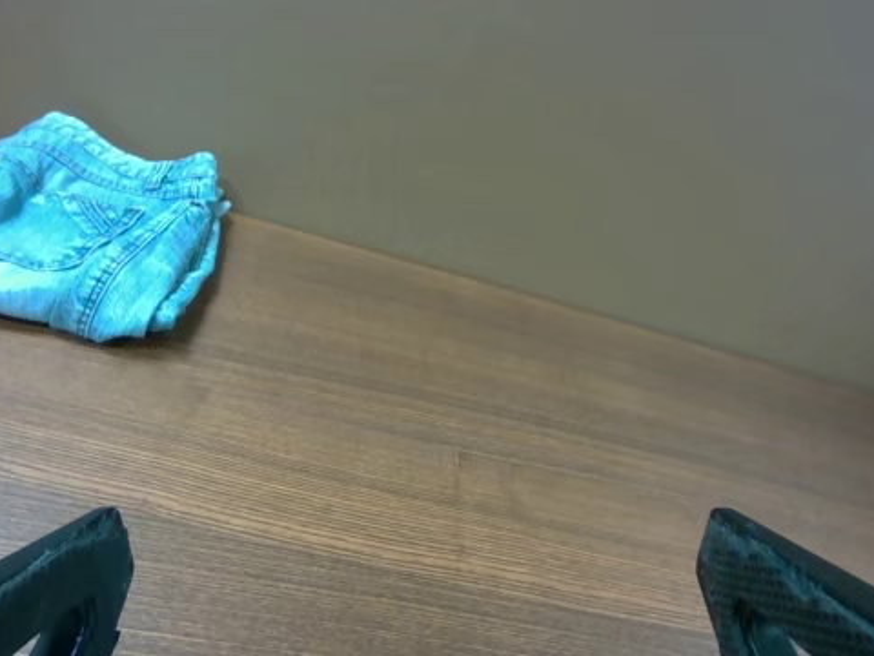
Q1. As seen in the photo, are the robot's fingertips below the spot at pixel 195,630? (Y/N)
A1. N

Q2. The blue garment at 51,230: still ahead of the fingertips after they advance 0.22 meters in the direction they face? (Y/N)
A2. Y

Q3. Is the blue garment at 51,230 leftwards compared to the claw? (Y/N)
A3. Y

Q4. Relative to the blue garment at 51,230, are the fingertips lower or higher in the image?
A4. lower

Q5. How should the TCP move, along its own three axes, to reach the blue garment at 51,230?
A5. left: 0.263 meters / down: 0.049 meters / forward: 0.336 meters

